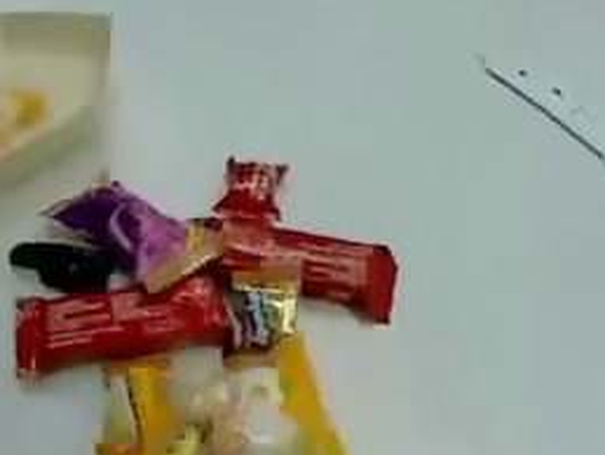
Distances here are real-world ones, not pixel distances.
est. distance pixel 174,231 to pixel 465,24 ... 0.377 m
the small red packet seen at 252,186 camera depth ... 0.233 m
camera depth of the purple packet seen at 120,223 ... 0.197 m
farther target (pixel 388,17, pixel 155,273) ... Pixel 388,17
direct distance the purple packet seen at 120,223–pixel 85,428 ... 0.084 m
nearest pick (pixel 465,24, the pale yellow-wrapped candy seen at 242,420) ... The pale yellow-wrapped candy seen at 242,420
pixel 174,231 camera depth ... 0.194 m
